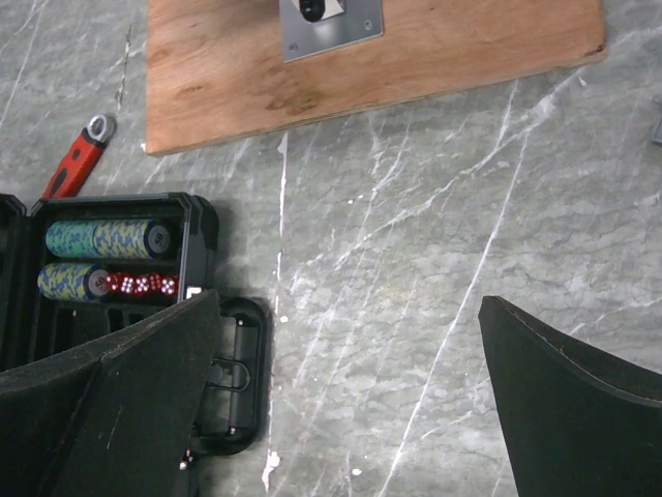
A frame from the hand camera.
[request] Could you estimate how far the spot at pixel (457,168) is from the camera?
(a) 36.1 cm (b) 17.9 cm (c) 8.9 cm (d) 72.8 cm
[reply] (a) 36.1 cm
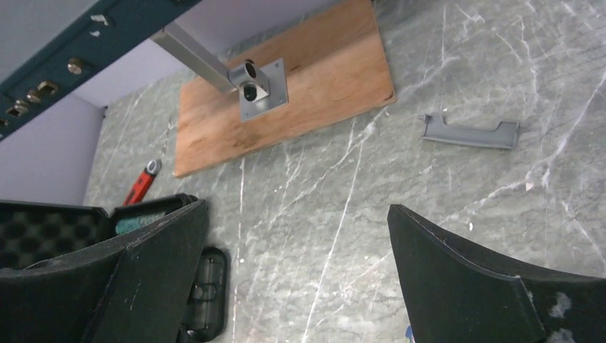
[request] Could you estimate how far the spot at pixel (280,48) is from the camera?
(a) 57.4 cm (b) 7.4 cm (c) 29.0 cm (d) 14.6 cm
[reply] (a) 57.4 cm
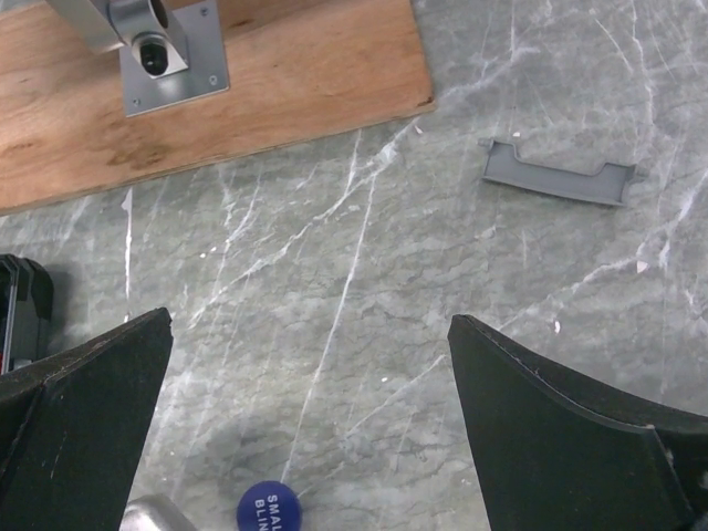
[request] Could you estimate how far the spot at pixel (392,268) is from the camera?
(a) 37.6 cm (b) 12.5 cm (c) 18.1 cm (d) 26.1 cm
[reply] (a) 37.6 cm
